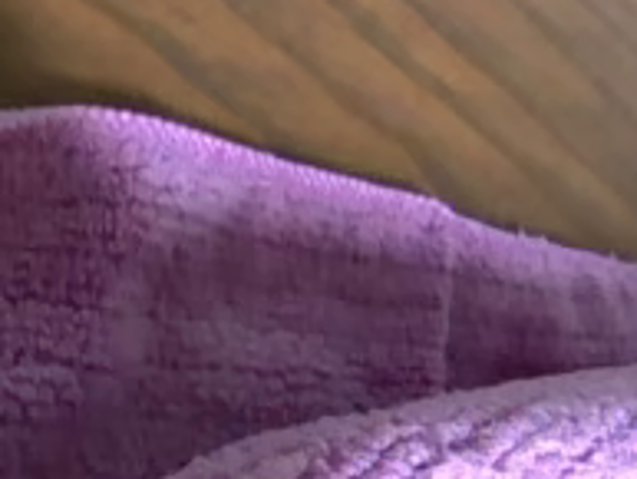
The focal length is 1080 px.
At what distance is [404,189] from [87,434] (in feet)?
0.313

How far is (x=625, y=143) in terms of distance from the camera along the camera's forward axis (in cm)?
29.4

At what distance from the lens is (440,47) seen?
0.230 m

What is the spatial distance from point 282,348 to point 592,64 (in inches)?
5.26

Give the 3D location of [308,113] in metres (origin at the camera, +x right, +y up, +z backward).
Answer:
(-0.003, 0.022, -0.198)

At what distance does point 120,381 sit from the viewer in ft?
0.496

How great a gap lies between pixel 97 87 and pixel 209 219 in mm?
26

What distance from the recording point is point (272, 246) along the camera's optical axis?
178mm

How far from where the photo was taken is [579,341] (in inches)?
9.86

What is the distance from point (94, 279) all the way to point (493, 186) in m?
0.120

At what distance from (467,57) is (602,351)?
2.83 inches

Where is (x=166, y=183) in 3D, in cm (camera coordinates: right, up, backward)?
(-2.2, 0.8, -15.8)

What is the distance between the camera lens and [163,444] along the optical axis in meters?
0.157

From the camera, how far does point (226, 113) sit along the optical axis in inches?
7.12

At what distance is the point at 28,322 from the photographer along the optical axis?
0.456 ft

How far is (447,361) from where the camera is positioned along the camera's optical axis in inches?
8.44

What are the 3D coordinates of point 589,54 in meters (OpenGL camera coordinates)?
(0.060, 0.042, -0.278)

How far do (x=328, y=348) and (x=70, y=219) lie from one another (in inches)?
2.35
